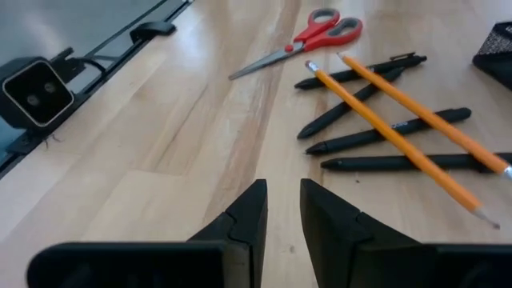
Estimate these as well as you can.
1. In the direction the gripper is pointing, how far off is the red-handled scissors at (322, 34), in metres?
0.236
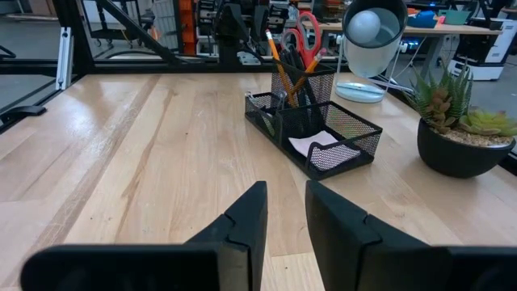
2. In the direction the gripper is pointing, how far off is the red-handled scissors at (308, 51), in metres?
0.352
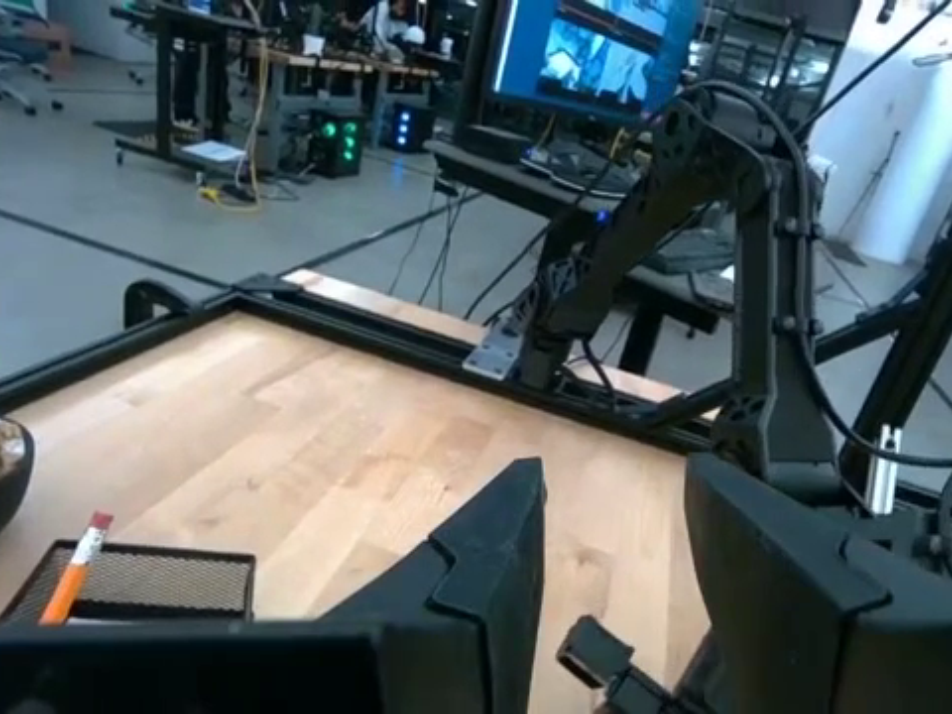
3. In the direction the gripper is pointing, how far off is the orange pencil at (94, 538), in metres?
0.115
